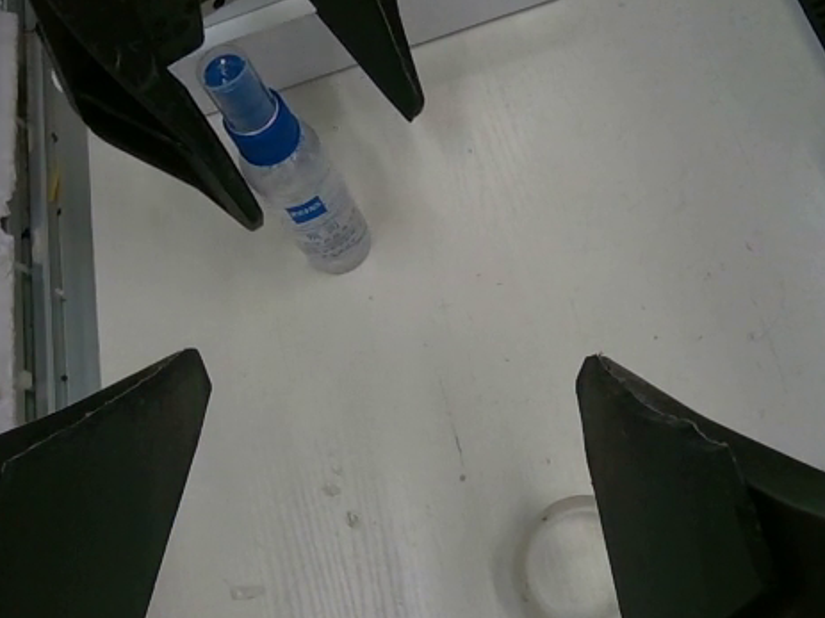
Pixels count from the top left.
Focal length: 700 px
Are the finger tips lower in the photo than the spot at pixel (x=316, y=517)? No.
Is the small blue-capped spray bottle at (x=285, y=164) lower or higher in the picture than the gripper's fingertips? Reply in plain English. In the picture, the small blue-capped spray bottle at (x=285, y=164) appears higher than the gripper's fingertips.
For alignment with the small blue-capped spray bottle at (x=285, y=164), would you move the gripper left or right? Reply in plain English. The small blue-capped spray bottle at (x=285, y=164) lies to the gripper's left.
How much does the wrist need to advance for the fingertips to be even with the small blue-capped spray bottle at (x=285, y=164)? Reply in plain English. The approach-axis offset between the TCP and the small blue-capped spray bottle at (x=285, y=164) is 113 mm.
